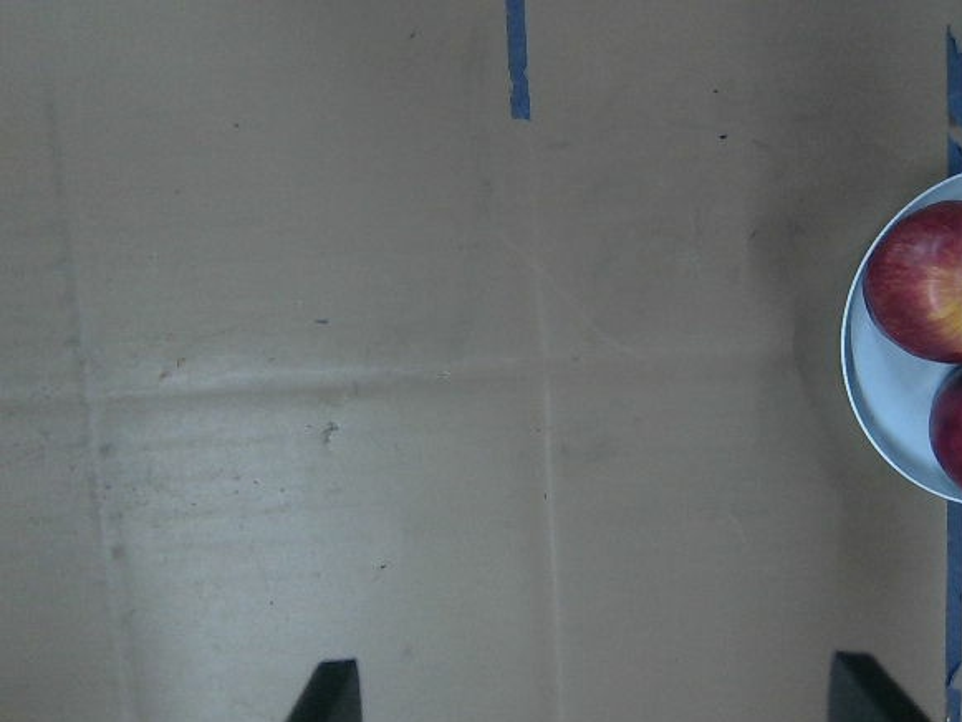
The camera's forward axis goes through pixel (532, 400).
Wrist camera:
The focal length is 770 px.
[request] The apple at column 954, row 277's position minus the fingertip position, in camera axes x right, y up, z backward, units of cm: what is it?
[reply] (18.3, 11.4, -19.3)
